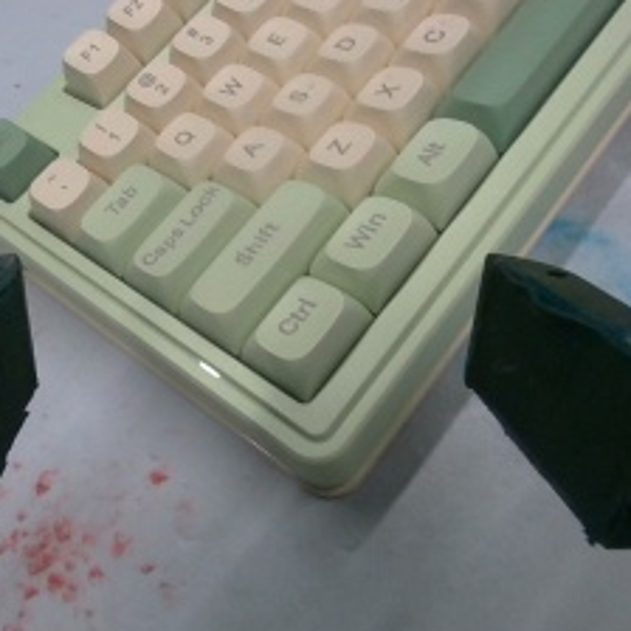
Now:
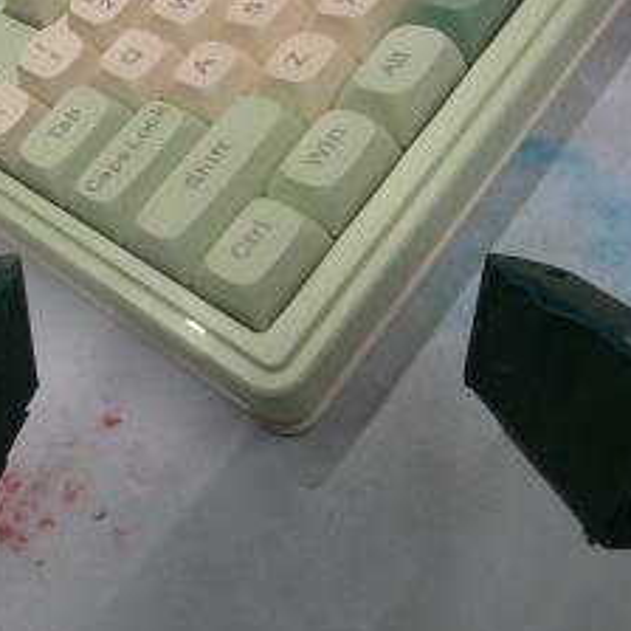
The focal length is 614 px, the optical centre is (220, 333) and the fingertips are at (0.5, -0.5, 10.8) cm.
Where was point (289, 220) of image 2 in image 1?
[332, 300]
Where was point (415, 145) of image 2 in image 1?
[450, 229]
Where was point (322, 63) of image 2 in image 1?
[363, 151]
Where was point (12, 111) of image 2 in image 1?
[74, 187]
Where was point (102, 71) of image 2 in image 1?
[157, 151]
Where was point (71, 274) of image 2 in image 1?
[124, 338]
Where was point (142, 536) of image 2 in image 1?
[188, 590]
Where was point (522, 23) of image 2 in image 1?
[550, 117]
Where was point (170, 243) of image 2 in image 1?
[221, 316]
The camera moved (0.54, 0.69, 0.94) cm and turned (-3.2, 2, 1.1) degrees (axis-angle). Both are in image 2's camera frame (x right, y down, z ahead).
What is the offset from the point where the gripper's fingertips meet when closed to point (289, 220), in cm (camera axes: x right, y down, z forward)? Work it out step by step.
In image 1: (332, 300)
Lens distortion: small
Without the rotation = (332, 300) rotated by (3.2, -2, -1.1) degrees = (309, 264)
Parallax in y = 264 - 220 = 44 px
Pixels from centre = 264 - 333 = -69 px
Depth = (focal length × move down - pixels from centre × move ahead) / parallax = (614 × 0.69 - (-69) × 0.94) / 44 = (423.66 - (-64.86)) / 44 = 488.52 / 44 = 11.1 cm
Right of the camera = (x - centre x) × depth / focal length = (289 - 220) × 11.1 / 614 = 1.2 cm
Down from the camera = (y - centre y) × depth / focal length = (220 - 333) × 11.1 / 614 = -2.0 cm
From the fingertips = (right, down, depth) - fingertips = (1.2, -2.0, 11.1) - (0.5, -0.5, 10.8) = (0.7, -1.5, 0.3) cm
Between the fingers? maybe
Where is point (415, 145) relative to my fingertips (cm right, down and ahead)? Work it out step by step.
In image 1: (450, 229)
Lens distortion: small
Without the rotation = (450, 229) rotated by (3.2, -2, -1.1) degrees = (426, 191)
Parallax in y = 191 - 145 = 46 px
Pixels from centre = 191 - 333 = -142 px
Depth = (focal length × move down - pixels from centre × move ahead) / parallax = (614 × 0.69 - (-142) × 0.94) / 46 = (423.66 - (-133.48)) / 46 = 557.14 / 46 = 12.1 cm
Right of the camera = (x - centre x) × depth / focal length = (415 - 220) × 12.1 / 614 = 3.8 cm
Down from the camera = (y - centre y) × depth / focal length = (145 - 333) × 12.1 / 614 = -3.7 cm
From the fingertips = (right, down, depth) - fingertips = (3.8, -3.7, 12.1) - (0.5, -0.5, 10.8) = (3.3, -3.2, 1.3) cm
Between the fingers? no
